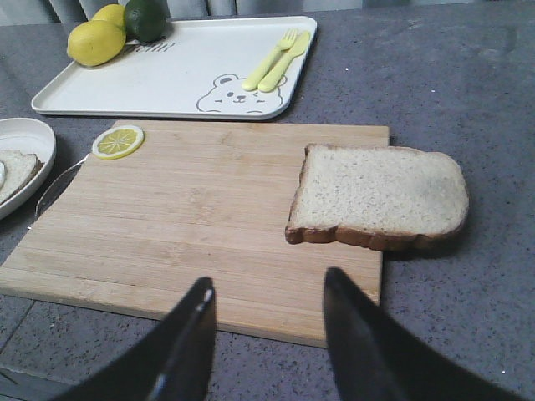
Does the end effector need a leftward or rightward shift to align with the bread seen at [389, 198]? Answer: Right, that's it.
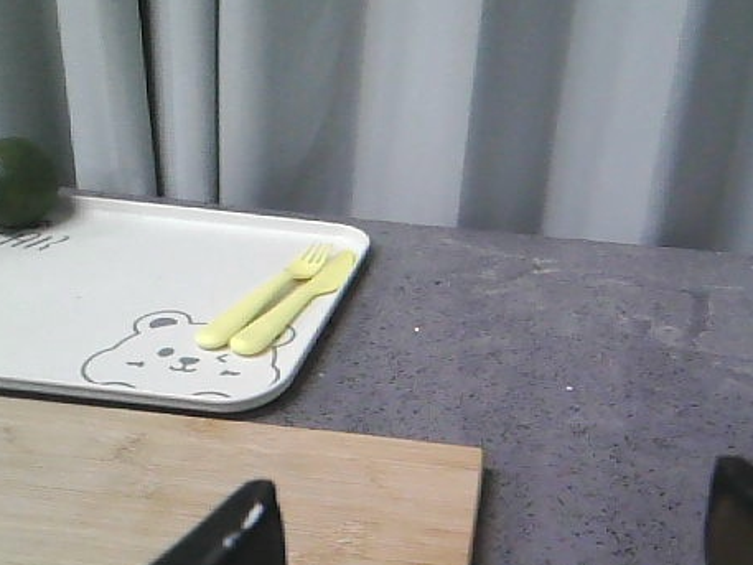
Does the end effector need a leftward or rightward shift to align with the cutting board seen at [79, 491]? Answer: Left, that's it.
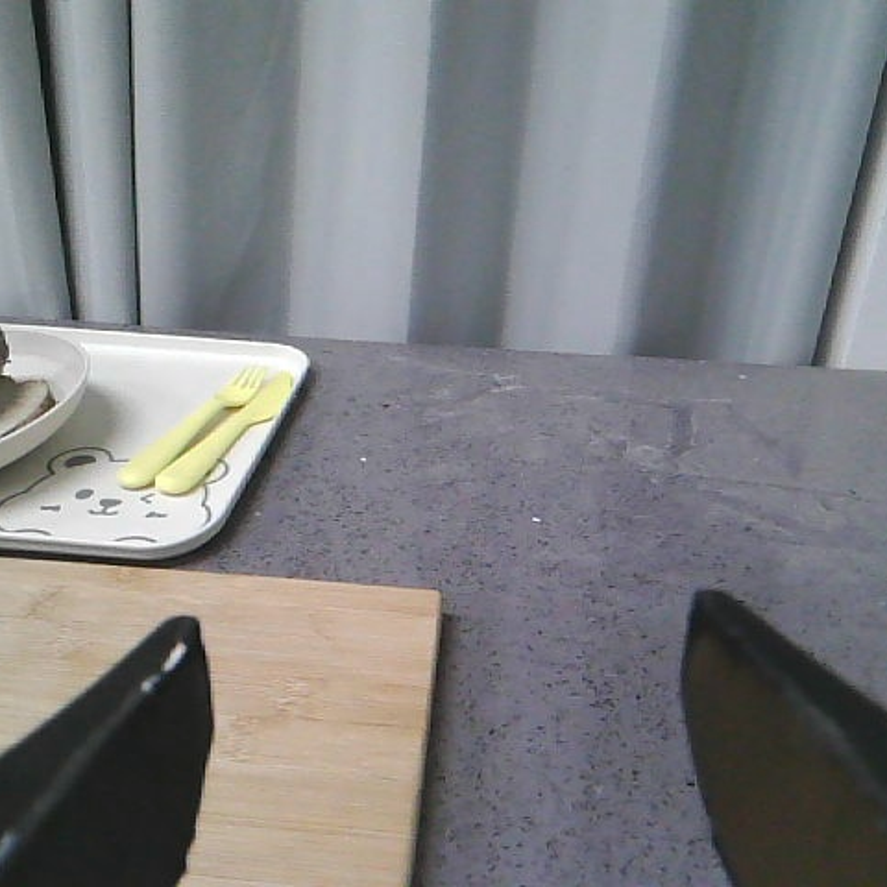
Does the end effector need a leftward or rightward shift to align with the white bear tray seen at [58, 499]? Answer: Left, that's it.
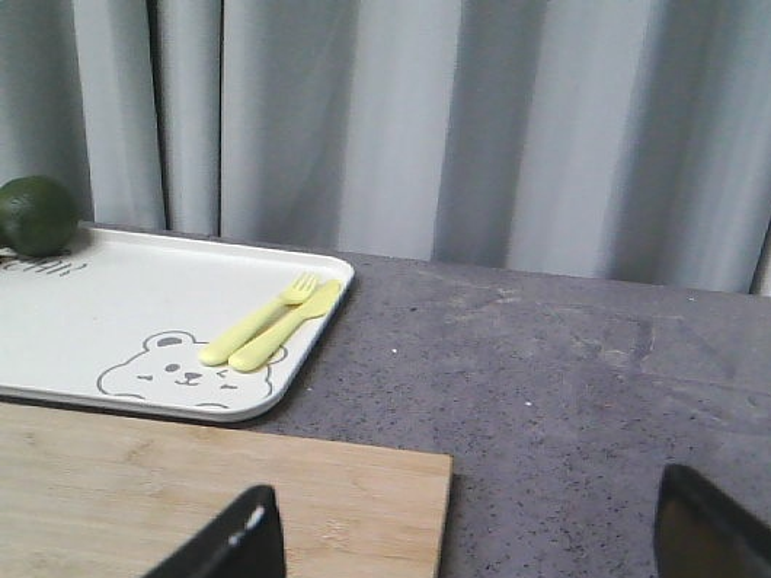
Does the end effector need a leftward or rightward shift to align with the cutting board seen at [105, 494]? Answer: Left, that's it.
